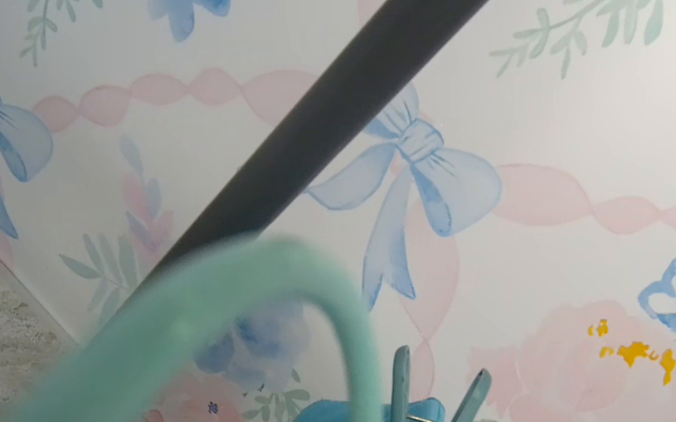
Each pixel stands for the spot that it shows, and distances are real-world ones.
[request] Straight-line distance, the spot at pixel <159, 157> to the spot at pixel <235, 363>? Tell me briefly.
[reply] My estimate is 186 mm.
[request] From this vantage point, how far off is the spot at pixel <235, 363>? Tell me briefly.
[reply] I'd say 518 mm.
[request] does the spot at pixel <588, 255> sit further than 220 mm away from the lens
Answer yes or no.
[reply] yes
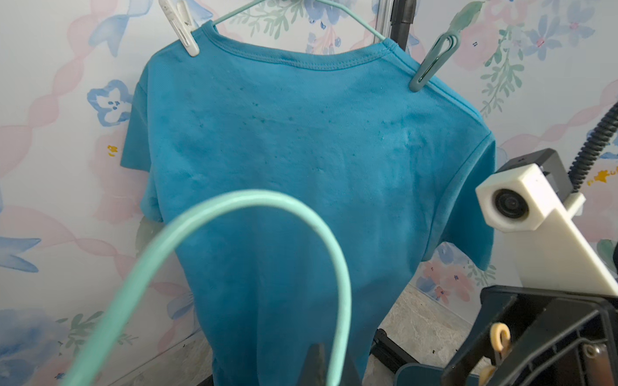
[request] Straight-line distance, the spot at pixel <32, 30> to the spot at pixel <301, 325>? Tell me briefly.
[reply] My estimate is 457 mm.
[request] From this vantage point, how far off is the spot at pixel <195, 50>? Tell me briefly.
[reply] I'd say 344 mm.
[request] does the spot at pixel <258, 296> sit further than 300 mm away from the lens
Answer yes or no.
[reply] yes
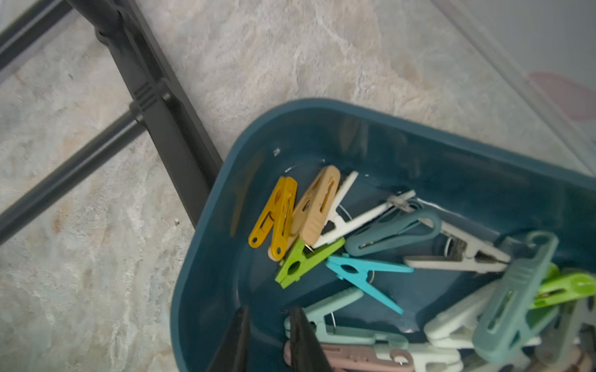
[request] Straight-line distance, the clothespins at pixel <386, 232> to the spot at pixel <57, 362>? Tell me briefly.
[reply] My estimate is 299 mm.
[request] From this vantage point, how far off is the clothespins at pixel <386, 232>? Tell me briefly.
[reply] I'd say 157 mm.
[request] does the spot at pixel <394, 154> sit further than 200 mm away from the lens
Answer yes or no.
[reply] no
